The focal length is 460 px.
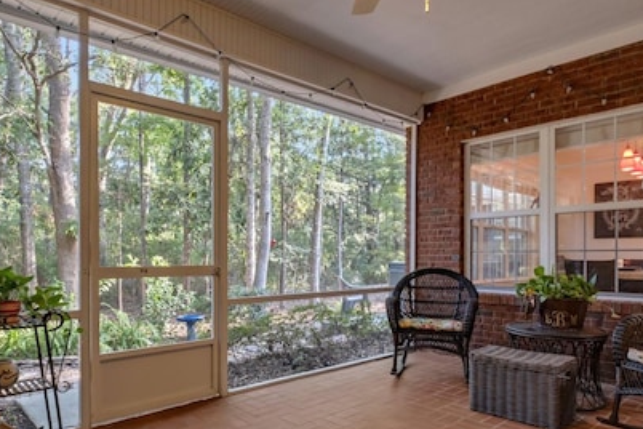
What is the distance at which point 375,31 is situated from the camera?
4046mm

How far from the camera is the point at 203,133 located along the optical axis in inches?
141

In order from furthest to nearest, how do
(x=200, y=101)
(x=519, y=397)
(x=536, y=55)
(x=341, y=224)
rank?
1. (x=341, y=224)
2. (x=536, y=55)
3. (x=200, y=101)
4. (x=519, y=397)

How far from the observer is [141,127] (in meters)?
3.26

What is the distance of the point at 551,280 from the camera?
3448 mm

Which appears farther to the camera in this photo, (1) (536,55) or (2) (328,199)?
(2) (328,199)

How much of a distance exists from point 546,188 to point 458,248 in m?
1.05

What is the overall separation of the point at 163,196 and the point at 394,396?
7.64 feet

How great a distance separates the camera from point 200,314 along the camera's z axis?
3.46 meters

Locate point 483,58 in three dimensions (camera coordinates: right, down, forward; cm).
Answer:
(155, -147, 467)

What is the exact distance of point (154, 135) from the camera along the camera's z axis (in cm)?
332

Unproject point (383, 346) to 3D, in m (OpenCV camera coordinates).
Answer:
(0.73, 1.59, 5.33)

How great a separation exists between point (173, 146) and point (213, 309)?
1.27 m

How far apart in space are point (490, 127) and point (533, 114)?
1.43ft

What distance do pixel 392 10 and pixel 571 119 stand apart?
2.04 meters

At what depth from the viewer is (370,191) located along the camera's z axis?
6.68 m

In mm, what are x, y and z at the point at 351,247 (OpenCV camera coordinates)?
(379, 455, 6026)

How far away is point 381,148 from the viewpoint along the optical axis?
6837 mm

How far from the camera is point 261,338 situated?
434cm

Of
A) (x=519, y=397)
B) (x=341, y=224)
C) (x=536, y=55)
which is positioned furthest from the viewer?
(x=341, y=224)

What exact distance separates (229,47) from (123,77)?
86cm

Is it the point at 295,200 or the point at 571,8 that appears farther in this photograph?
the point at 295,200

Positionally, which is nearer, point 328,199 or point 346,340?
point 346,340
